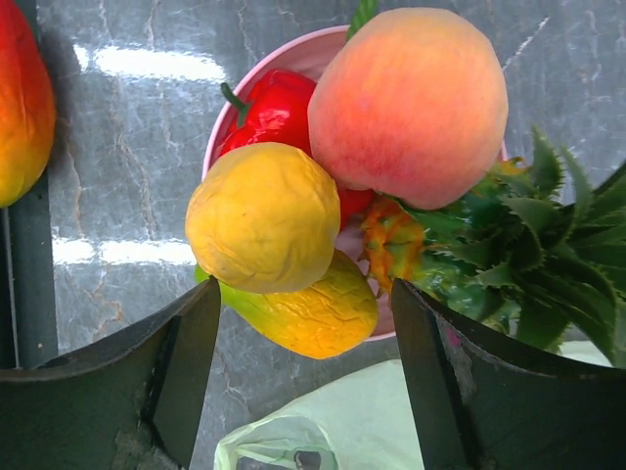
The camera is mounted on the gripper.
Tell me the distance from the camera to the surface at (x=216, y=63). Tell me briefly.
24.2 cm from the camera.
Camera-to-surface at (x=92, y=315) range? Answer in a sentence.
It's about 25.9 cm away.
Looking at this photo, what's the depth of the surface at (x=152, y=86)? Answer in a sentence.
I'd estimate 23.9 cm.
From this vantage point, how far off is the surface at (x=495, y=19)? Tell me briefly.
Looks like 26.3 cm.
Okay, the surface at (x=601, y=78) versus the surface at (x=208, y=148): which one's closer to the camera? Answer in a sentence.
It's the surface at (x=208, y=148).
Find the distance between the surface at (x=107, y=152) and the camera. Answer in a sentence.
I'd say 24.2 cm.
